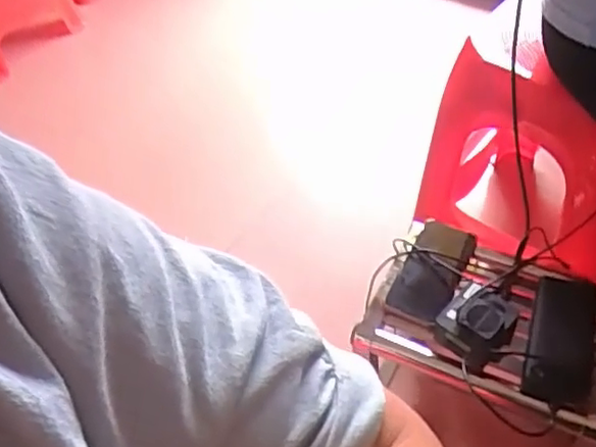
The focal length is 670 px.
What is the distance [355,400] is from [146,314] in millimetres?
111

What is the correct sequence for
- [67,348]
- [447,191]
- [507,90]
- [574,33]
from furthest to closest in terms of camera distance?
[447,191] > [507,90] > [574,33] > [67,348]

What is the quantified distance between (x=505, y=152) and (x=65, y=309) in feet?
4.521

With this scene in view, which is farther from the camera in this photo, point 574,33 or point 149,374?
point 574,33

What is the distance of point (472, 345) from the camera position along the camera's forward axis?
764 mm

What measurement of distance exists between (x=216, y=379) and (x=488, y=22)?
1.693 meters

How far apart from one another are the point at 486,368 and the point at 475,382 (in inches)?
0.86

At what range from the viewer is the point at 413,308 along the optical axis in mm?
834

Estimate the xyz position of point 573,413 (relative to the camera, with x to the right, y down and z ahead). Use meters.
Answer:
(0.313, 0.217, 0.745)

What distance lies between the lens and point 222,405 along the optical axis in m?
0.222

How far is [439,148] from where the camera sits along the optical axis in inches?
42.28

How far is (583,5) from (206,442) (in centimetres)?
68.9

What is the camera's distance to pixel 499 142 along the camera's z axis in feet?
4.601

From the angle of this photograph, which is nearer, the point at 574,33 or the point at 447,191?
the point at 574,33

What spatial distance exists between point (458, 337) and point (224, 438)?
0.593m

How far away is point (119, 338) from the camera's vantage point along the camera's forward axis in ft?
0.678

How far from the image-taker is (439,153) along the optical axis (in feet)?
3.560

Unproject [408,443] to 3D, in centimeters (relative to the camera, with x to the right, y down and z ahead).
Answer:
(4.9, 9.6, 29.0)

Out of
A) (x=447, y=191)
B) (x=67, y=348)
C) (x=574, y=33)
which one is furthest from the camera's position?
(x=447, y=191)

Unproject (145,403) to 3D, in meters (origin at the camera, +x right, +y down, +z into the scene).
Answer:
(-0.047, 0.056, 0.208)

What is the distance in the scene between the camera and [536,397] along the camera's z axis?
29.90 inches

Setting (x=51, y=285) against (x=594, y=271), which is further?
(x=594, y=271)

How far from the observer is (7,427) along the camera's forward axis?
17.4 cm
